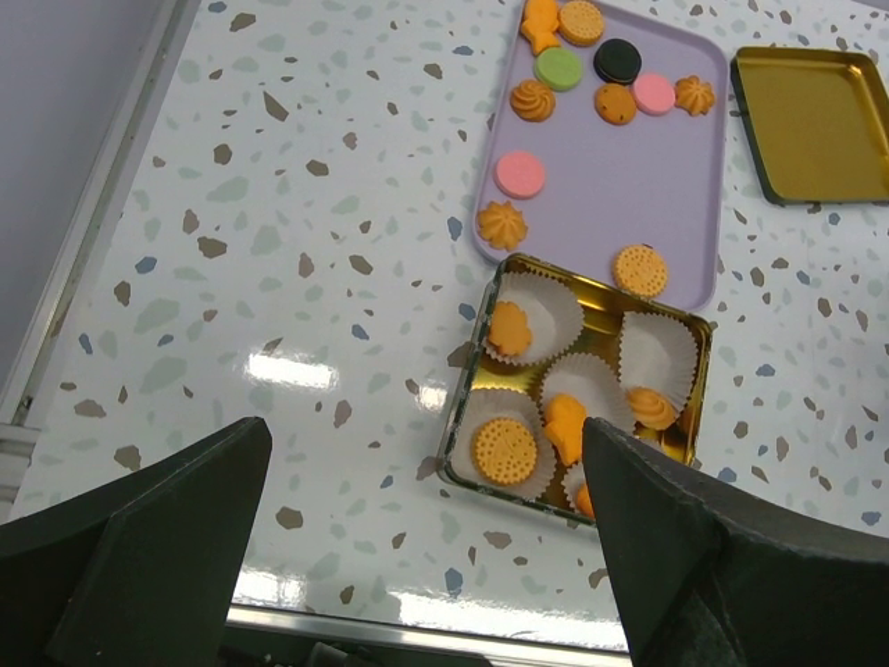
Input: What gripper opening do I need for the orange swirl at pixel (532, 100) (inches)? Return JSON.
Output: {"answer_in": 1.5}
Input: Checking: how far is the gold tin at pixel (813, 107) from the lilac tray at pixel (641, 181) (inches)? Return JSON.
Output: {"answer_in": 9.4}
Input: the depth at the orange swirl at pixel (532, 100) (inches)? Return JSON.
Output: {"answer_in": 19.0}
